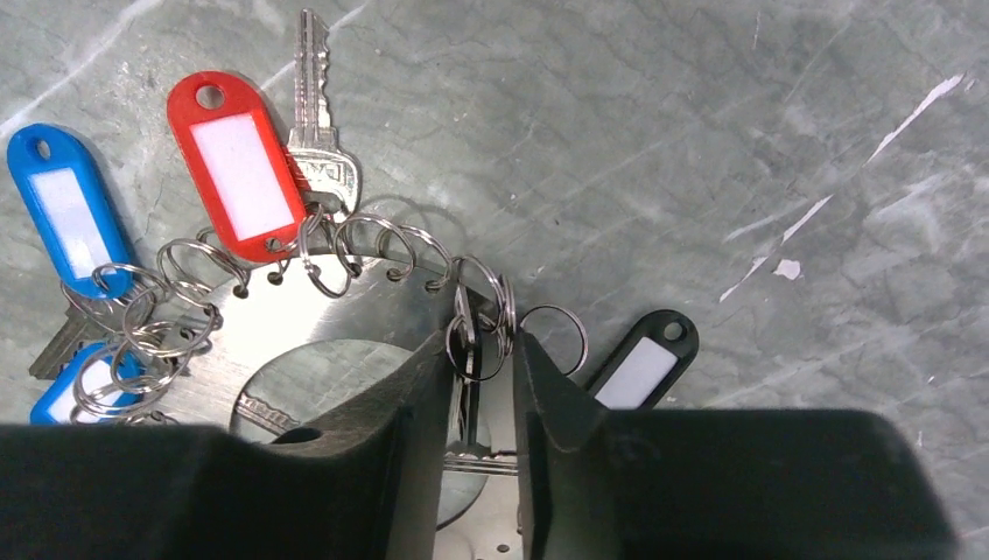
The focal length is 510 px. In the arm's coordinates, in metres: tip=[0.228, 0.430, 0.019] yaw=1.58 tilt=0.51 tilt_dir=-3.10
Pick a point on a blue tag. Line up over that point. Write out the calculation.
Blue tag: at (49, 160)
Where the gripper would land: (484, 338)
Error right in the picture ~ -0.115 m
Error up in the picture ~ 0.052 m
Picture right, in the arm's axes = (cos(yaw), sin(yaw)) = (cos(1.58), sin(1.58)) = (-0.009, 1.000)
Picture up, in the arm's axes = (-sin(yaw), cos(yaw)) = (-1.000, -0.009)
Move = error right * picture right + error up * picture up = -0.115 * (-0.009, 1.000) + 0.052 * (-1.000, -0.009) = (-0.051, -0.115) m
Goal = tip + move = (0.228, 0.430) + (-0.051, -0.115) = (0.177, 0.315) m
Length of the move = sqrt((-0.051)**2 + (-0.115)**2) = 0.126 m
Lined up before the move (within 0.02 m)? 0.126 >= 0.02, so no
